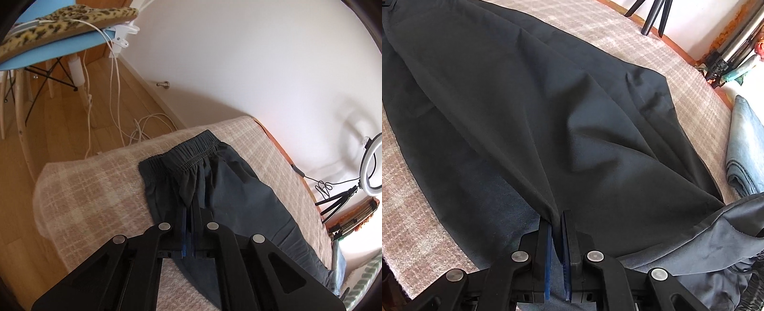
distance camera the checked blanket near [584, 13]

About 35.1 cm

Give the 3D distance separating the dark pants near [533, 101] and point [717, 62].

About 39.2 cm

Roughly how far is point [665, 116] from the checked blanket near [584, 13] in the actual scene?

About 27.6 cm

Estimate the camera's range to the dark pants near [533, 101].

About 19.1 cm

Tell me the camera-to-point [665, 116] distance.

About 23.4 cm

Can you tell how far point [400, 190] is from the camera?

About 12.8 cm

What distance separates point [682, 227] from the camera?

About 17.1 cm

